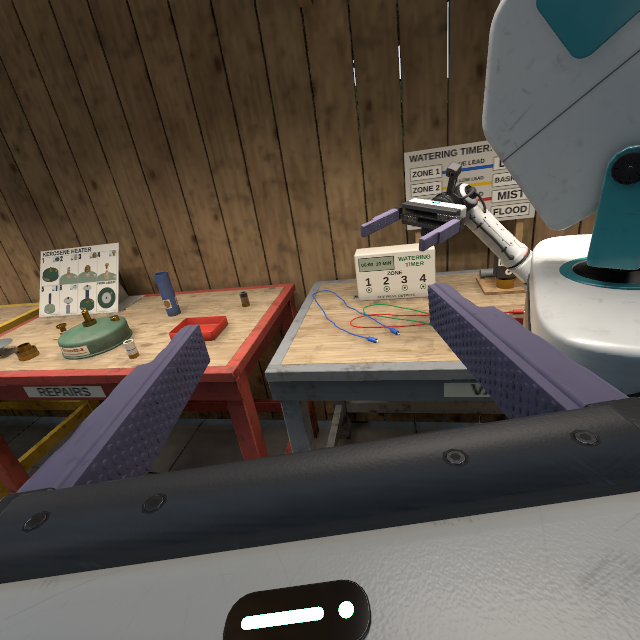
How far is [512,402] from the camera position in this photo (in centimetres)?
12.1

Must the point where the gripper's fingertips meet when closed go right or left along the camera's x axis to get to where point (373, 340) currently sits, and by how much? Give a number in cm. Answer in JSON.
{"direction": "right", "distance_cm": 15.0}

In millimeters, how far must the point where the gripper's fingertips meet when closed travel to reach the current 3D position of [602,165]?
314

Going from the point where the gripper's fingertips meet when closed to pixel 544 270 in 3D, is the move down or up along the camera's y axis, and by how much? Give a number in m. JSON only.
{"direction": "up", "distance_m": 0.058}

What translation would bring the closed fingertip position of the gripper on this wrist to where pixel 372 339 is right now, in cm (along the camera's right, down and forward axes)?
(14.7, 5.2, 79.8)

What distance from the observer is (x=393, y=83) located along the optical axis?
121.8cm

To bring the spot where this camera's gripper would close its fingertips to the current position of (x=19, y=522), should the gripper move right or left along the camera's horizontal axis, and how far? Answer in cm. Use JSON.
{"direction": "left", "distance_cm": 5.7}

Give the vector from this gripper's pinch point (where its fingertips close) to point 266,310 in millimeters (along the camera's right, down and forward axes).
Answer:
(-194, -37, 1131)

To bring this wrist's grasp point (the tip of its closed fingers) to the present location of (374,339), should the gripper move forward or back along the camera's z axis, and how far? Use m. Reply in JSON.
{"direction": "forward", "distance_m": 0.794}

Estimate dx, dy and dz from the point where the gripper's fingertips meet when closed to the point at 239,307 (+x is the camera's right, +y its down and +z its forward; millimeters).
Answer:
(-308, -50, 1198)

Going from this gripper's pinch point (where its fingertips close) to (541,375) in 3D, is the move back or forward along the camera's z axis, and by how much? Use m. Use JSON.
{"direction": "back", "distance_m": 0.102}

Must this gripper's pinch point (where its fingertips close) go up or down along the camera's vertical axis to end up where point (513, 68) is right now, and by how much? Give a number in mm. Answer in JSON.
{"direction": "up", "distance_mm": 239}

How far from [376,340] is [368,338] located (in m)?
0.03

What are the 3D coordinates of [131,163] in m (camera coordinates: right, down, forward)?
(-0.777, -0.645, 1.504)

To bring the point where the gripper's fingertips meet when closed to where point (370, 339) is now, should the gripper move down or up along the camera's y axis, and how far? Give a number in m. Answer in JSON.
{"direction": "down", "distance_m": 0.052}

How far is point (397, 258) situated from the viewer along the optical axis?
3.915ft

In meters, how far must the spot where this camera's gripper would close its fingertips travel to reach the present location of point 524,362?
0.12

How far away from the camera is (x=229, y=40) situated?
4.099 ft
